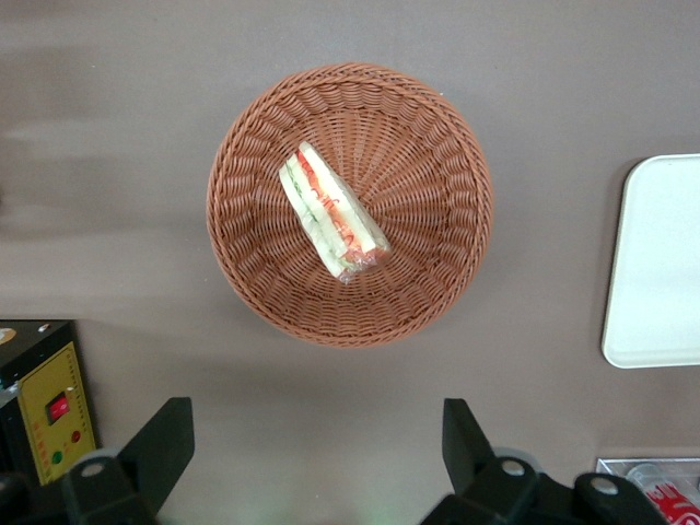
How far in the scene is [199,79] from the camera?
445 mm

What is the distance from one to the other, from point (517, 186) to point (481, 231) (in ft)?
0.296

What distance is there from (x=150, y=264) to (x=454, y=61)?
16.24 inches

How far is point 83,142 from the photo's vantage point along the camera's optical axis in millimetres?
463

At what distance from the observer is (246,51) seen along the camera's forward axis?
0.438 m

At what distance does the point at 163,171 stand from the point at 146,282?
138mm

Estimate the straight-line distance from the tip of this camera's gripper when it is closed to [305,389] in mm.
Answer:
414

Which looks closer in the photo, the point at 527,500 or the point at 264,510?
the point at 527,500

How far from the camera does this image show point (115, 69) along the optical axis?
1.448 feet

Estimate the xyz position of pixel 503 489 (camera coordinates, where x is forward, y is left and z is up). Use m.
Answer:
(0.096, -0.034, -0.050)

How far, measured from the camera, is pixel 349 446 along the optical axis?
58.7cm

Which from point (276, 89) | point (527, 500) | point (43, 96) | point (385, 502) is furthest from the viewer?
point (385, 502)

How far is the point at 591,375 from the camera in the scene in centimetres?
55.7

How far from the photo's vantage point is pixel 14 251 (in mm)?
499

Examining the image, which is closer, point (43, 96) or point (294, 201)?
point (294, 201)

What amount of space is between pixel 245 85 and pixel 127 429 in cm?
47.5

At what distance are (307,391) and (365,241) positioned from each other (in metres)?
0.274

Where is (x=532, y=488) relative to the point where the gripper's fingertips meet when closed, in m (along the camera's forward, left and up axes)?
(-0.067, -0.053, 0.002)

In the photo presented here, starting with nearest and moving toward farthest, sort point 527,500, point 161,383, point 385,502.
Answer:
point 527,500 → point 161,383 → point 385,502

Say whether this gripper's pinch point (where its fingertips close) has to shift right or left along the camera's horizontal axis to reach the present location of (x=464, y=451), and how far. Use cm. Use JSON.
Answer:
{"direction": "right", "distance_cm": 4.3}

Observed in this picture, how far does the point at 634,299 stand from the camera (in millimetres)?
523

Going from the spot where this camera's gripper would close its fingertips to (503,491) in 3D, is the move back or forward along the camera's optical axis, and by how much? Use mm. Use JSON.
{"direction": "back", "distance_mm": 69}

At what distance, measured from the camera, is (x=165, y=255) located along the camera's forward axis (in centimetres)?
50.2

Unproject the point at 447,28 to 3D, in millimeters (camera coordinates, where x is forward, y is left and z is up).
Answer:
(433, -97, 246)

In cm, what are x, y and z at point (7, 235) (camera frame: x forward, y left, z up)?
(49.4, 40.5, 3.8)

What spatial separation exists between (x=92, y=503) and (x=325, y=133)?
408mm

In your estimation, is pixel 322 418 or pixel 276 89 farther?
pixel 322 418
